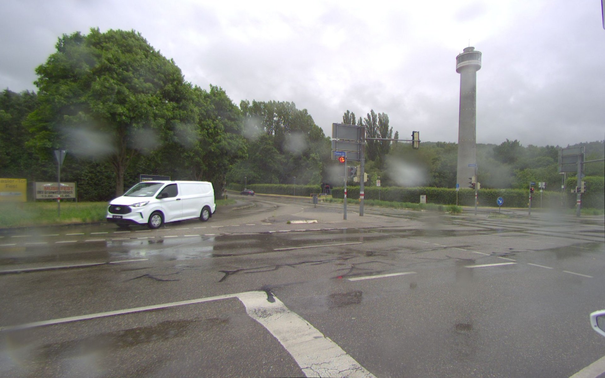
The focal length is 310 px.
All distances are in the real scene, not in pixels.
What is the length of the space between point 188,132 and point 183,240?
16.3 m

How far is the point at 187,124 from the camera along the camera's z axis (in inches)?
926

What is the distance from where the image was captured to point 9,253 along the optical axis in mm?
17809

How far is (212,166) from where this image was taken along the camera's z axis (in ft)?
126

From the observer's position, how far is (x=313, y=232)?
11.2 metres

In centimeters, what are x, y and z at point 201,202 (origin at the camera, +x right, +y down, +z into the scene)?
(-509, 53, 1522)

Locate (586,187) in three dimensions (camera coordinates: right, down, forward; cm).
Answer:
(3498, -47, 3858)

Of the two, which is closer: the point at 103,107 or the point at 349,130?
the point at 103,107

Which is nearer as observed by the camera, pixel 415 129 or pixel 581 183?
pixel 415 129

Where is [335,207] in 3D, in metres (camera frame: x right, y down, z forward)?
(2.50, 1.25, 25.35)

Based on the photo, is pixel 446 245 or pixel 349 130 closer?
pixel 446 245

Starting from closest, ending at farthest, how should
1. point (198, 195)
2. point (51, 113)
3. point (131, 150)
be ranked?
point (198, 195), point (51, 113), point (131, 150)

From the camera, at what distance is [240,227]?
12532mm

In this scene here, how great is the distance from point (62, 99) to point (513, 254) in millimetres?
22231

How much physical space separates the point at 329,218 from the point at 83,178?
109ft

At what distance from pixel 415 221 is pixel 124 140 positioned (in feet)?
66.1

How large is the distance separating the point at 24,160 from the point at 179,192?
106 ft

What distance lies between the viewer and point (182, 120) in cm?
2384

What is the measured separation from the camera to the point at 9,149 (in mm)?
34435

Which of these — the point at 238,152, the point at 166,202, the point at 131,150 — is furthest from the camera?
the point at 238,152

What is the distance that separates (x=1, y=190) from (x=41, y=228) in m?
8.80

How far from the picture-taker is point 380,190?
56343 millimetres

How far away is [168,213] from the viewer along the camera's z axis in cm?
1315
